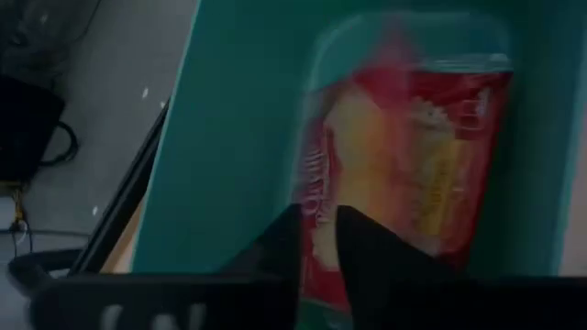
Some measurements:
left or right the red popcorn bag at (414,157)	Right
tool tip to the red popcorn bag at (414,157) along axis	0.071 m
